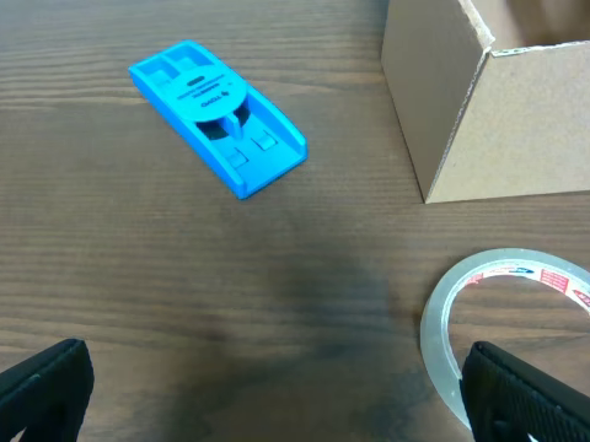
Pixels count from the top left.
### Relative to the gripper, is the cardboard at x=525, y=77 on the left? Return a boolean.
False

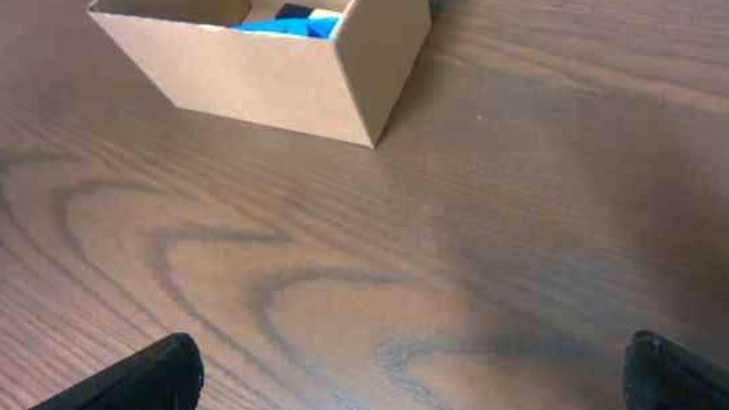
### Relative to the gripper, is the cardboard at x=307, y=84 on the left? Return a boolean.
True

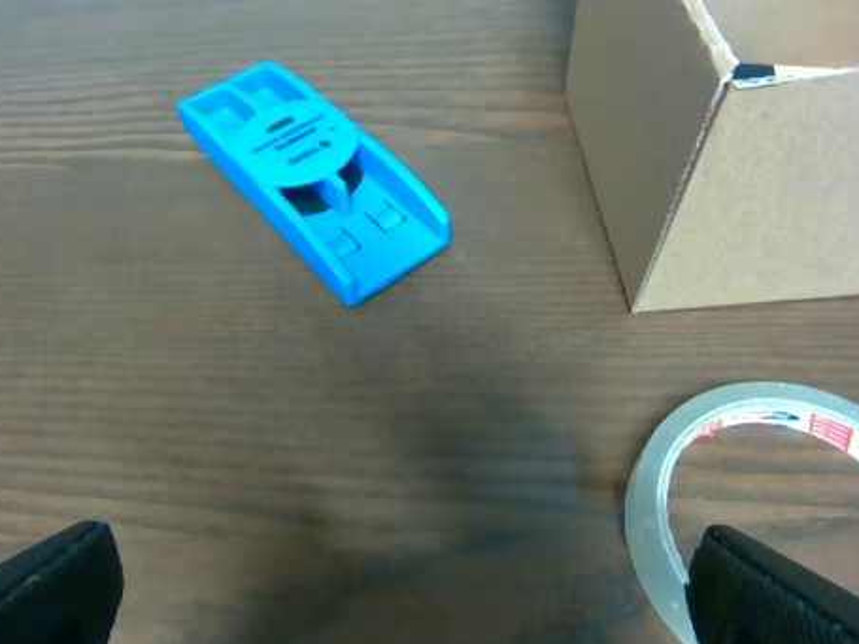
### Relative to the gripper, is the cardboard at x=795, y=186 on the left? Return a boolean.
False

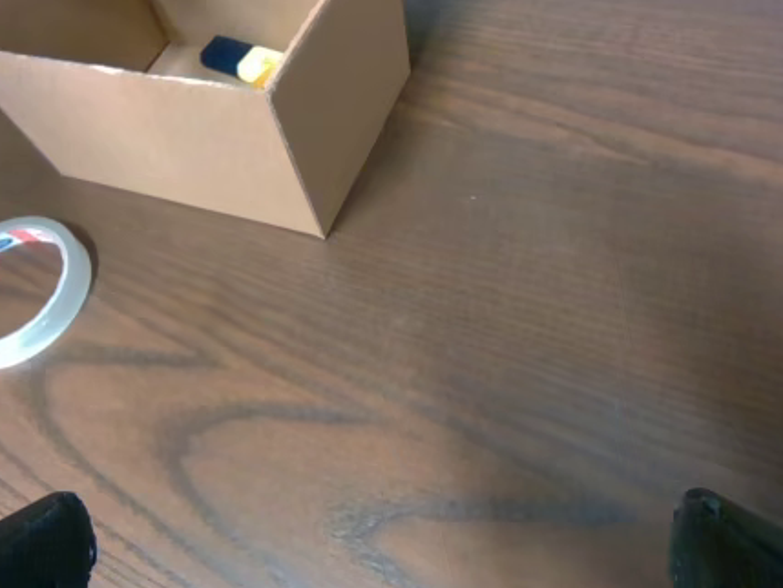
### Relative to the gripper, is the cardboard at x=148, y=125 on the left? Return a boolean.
True

